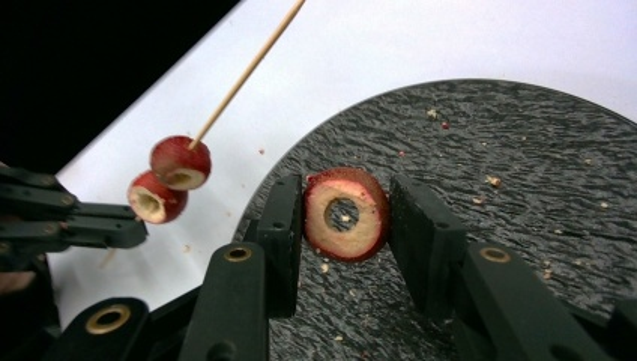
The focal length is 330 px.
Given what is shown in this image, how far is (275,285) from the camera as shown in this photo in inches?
2.91

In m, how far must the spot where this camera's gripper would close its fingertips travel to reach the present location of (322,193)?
0.03

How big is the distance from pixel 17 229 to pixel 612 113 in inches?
12.07

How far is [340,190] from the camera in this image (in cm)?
8.5

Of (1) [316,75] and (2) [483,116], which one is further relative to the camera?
(1) [316,75]

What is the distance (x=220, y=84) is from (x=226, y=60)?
4.2cm

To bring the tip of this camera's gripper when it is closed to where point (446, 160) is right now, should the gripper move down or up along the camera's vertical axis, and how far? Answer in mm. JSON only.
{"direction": "up", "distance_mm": 19}

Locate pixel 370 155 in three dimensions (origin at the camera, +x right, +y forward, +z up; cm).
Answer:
(3.2, 19.5, 1.5)

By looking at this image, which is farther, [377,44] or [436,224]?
[377,44]

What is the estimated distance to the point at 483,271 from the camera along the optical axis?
0.06 meters

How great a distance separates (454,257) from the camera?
0.233 ft

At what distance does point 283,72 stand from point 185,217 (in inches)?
6.27

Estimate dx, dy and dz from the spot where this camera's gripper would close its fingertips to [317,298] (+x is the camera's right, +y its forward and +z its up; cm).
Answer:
(-0.9, 5.3, -5.1)

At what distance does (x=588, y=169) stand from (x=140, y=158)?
36.4 centimetres

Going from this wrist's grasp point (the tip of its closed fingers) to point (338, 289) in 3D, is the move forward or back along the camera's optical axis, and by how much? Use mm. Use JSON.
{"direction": "forward", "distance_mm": 52}

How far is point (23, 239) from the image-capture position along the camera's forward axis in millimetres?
183

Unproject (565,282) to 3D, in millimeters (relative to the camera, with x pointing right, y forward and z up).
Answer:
(96, 124, -39)

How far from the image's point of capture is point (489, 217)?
15.0 cm

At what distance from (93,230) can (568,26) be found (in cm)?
31.4

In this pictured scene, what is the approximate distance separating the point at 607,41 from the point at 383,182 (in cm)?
14.7

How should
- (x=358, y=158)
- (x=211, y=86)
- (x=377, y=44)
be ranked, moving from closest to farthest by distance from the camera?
1. (x=358, y=158)
2. (x=377, y=44)
3. (x=211, y=86)

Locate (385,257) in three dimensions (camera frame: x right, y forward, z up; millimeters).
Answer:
(34, 163, -38)

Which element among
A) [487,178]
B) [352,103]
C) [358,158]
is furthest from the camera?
[352,103]

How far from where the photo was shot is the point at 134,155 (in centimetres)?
35.1

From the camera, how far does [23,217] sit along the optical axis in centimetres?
20.0

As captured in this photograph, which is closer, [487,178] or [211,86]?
[487,178]

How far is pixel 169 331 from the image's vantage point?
0.06m
